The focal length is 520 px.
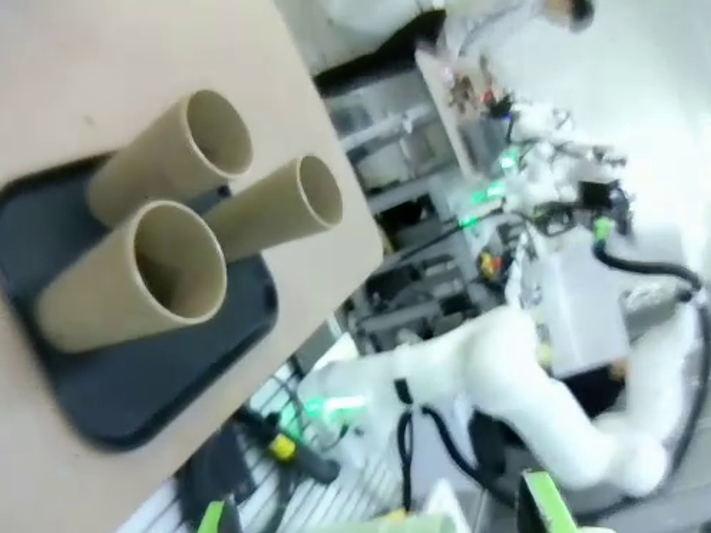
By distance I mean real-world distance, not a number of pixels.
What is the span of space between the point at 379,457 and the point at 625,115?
4.543 meters

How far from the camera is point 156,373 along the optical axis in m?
0.480

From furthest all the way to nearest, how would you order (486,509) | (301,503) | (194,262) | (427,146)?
(427,146)
(486,509)
(301,503)
(194,262)

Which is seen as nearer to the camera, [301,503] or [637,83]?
[301,503]

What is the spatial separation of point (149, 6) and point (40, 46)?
21.6cm

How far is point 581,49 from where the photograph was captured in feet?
14.255

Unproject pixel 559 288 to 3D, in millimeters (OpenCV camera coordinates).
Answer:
(951, 94, 2313)

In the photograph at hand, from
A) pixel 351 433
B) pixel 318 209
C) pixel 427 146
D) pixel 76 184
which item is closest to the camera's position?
pixel 76 184

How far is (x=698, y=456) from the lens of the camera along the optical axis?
2.871 metres

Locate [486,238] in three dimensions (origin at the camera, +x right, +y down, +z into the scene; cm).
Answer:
(61.7, -13.6, 241.7)

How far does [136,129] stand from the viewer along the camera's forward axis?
550mm

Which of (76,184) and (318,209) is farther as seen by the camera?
(318,209)

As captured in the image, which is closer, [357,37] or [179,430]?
[179,430]

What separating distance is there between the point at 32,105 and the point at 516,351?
715 millimetres

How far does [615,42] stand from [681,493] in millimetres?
3826

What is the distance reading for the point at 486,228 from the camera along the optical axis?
96.22 inches

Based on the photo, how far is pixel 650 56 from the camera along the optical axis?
4.031 metres

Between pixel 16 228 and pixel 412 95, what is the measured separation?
4.245 metres

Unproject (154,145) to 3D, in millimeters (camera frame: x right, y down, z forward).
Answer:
(-164, -101, 401)

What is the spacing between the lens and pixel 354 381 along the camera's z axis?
0.926 m

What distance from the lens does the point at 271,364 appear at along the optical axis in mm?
640

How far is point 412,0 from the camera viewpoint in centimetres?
363.8

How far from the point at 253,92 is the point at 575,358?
6.158 feet
